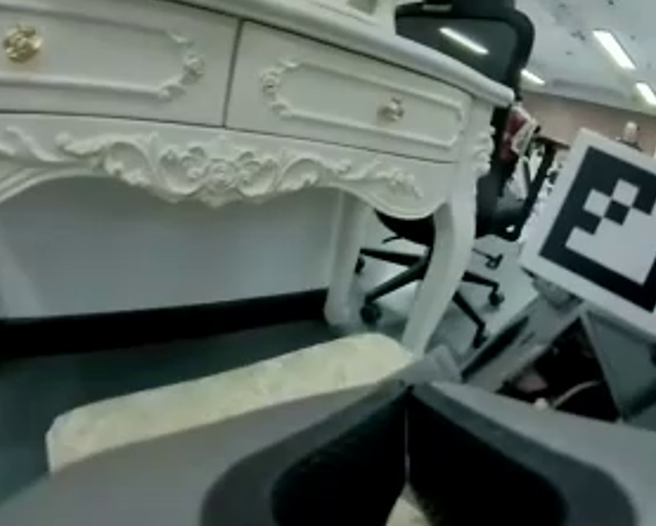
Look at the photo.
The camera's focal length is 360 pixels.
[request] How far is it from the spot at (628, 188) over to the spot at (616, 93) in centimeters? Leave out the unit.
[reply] 567.6
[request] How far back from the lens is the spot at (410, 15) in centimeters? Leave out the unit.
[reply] 81.7
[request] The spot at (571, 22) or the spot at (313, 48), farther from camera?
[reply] spot at (571, 22)
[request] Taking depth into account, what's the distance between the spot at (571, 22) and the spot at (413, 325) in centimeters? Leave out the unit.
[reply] 444.5
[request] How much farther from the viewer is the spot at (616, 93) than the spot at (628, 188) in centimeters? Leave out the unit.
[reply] 344.8
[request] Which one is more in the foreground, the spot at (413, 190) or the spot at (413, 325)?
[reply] spot at (413, 190)
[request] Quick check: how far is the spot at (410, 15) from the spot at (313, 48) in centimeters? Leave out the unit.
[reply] 67.1
